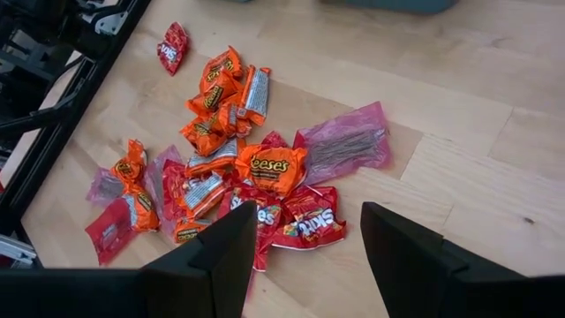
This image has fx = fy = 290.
If the robot picked up the red packet at (173, 47) and carried it over to the orange packet at (200, 164), would it move up or down in the image?
Down.

Relative position in the image: is the red packet at (173, 47) right or left of the pinkish-mauve wrapper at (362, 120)?
Left.

in the image, relative to the orange packet at (200, 164), is the pinkish-mauve wrapper left or right?
Right.

What is the depth of the red packet at (173, 47) relative to the pinkish-mauve wrapper, as seen from the camera: farther or closer?
Farther.

If we drive the gripper forward 0.4 m, do the fingertips go past the point where they'd be even with the orange packet at (200, 164)? Write 1 for yes and 0 for no.
1

